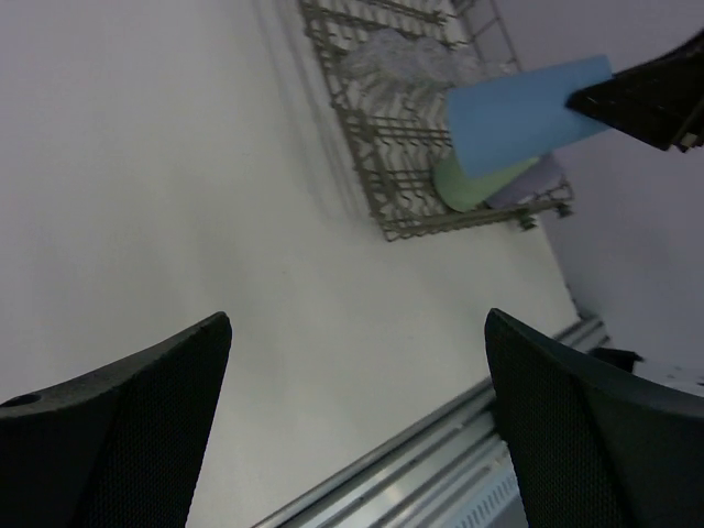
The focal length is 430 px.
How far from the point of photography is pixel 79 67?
0.386 m

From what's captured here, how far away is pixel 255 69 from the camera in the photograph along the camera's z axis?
50.8 centimetres

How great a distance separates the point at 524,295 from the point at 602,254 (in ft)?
0.733

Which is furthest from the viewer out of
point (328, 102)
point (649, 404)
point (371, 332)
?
point (328, 102)

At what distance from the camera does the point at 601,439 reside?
7.6 centimetres

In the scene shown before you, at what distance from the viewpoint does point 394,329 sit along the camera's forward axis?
517 millimetres

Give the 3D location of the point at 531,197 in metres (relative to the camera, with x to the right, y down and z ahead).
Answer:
(0.289, -0.114, 0.715)

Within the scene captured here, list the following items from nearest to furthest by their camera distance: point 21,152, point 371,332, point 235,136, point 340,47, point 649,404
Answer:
point 649,404, point 21,152, point 235,136, point 371,332, point 340,47

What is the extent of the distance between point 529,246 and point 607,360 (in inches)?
10.49

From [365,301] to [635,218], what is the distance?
55.5 cm

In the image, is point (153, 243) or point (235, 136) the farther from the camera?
point (235, 136)

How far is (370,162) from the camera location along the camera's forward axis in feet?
1.889

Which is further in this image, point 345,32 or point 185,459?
point 345,32

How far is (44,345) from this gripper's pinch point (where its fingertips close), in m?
0.285

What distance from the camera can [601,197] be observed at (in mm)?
787

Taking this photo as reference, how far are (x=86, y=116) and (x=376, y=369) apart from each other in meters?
0.377

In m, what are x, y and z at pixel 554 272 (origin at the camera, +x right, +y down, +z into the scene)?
(0.362, 0.012, 0.789)

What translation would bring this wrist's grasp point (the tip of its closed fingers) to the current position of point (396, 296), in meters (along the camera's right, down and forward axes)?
(0.049, 0.019, 0.386)

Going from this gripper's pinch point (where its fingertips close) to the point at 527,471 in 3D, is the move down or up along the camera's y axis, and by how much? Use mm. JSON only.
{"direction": "down", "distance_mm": 35}

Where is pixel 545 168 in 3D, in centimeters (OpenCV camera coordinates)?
(26.9, -14.0, 61.8)

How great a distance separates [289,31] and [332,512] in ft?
1.859

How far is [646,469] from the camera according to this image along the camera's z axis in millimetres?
64

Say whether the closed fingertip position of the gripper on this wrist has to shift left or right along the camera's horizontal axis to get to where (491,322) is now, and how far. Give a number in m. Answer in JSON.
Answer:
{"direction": "right", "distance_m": 0.045}

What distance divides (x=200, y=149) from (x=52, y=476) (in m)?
0.415

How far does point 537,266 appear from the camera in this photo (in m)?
0.756

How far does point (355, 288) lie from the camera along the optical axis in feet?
1.644

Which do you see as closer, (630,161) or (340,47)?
(340,47)
